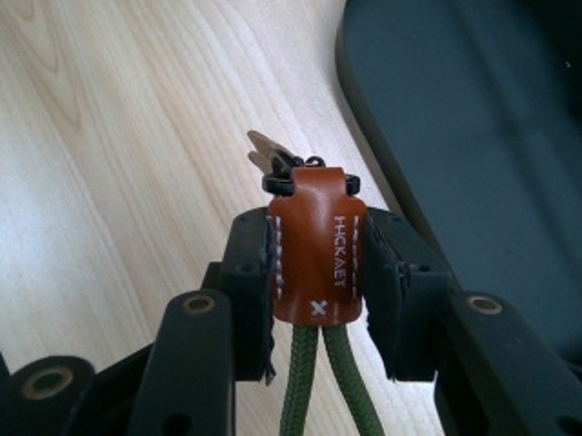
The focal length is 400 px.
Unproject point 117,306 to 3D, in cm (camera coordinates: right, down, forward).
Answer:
(-10.9, 5.5, 24.4)

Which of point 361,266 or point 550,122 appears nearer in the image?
point 361,266

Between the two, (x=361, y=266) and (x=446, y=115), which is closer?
(x=361, y=266)

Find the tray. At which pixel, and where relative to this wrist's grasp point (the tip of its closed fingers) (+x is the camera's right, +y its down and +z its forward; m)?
[519, 182], offset (0.146, -0.030, 0.153)

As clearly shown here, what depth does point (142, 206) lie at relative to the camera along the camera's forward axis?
0.250 metres

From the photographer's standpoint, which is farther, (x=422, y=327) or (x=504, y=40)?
(x=504, y=40)

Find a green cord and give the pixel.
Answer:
[350,376]

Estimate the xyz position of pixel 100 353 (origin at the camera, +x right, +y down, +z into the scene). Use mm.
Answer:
(-118, 84, 242)

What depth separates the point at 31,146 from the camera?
0.248 metres

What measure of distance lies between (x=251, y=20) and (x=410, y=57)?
110 mm

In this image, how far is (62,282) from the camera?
243 mm

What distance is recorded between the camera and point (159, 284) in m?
0.247

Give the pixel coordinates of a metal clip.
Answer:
(270, 153)

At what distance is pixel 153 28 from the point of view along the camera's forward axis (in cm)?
25.9

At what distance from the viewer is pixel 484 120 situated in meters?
0.268

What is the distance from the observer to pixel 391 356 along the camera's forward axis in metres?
0.076

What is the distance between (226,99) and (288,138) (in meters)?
0.048

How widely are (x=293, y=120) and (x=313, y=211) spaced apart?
0.190m

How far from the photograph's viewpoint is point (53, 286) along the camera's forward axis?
0.796ft

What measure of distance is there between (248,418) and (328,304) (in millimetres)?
197

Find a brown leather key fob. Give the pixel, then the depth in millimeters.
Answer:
(317, 255), 81 millimeters
